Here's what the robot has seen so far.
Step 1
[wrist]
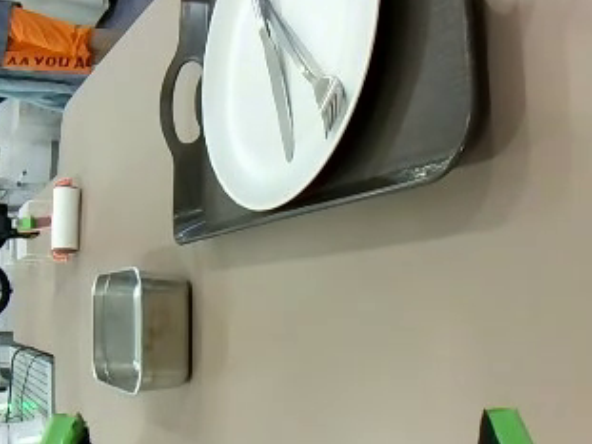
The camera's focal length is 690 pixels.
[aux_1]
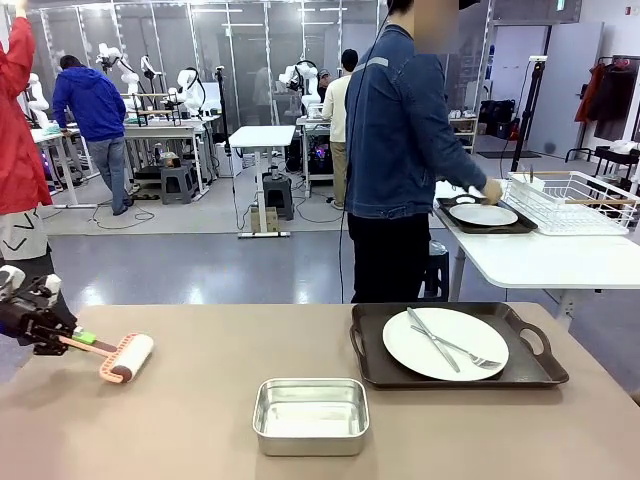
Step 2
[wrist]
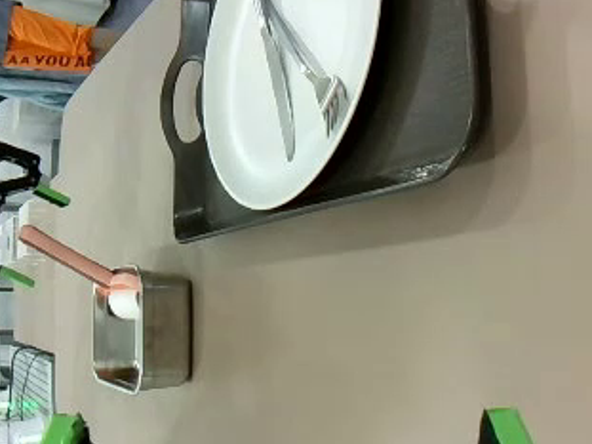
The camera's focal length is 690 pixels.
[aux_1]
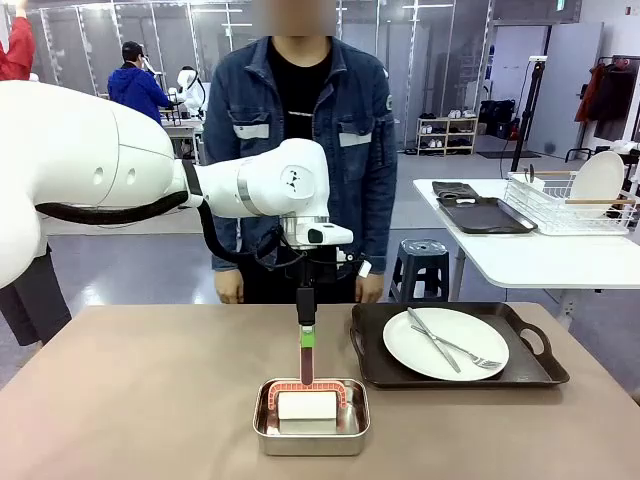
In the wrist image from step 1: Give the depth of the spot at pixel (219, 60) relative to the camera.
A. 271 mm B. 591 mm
B.
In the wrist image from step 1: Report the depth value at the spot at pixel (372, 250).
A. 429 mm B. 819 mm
A.
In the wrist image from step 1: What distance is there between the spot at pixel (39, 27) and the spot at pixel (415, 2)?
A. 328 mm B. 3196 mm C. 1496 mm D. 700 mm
B.
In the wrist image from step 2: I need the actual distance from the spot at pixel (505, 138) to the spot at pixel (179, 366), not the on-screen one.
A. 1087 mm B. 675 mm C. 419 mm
C.
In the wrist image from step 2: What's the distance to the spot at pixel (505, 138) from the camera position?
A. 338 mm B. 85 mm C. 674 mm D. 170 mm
A.
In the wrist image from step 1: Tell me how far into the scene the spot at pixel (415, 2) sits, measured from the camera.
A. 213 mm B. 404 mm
B.
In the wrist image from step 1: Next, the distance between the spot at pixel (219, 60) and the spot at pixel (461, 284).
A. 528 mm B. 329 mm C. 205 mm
B.
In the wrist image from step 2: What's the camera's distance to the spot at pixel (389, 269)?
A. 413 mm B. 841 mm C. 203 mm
A.
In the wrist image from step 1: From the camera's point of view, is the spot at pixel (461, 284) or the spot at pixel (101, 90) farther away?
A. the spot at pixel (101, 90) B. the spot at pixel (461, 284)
A.
